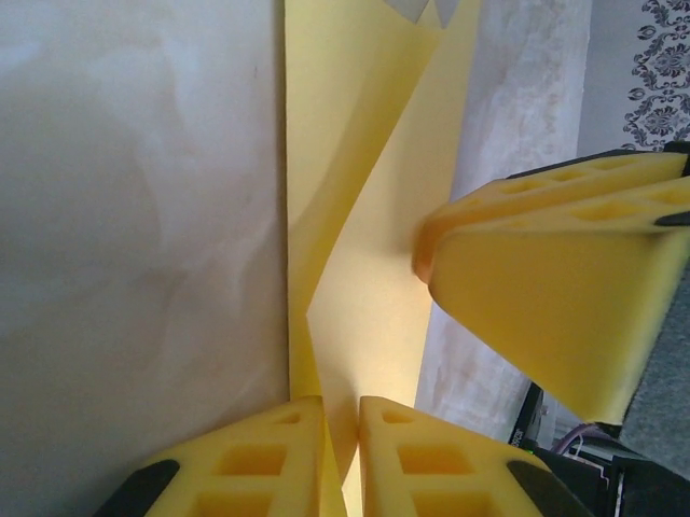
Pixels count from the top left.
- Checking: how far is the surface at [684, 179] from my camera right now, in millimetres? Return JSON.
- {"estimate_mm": 81}
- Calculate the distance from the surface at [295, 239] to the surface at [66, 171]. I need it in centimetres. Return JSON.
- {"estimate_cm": 4.4}
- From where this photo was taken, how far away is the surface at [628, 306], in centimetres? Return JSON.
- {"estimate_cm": 6.3}
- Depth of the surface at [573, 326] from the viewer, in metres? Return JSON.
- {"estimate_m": 0.069}
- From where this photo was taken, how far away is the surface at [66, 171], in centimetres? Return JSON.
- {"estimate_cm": 5.3}
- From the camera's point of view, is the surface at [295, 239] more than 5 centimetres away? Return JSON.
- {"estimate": true}
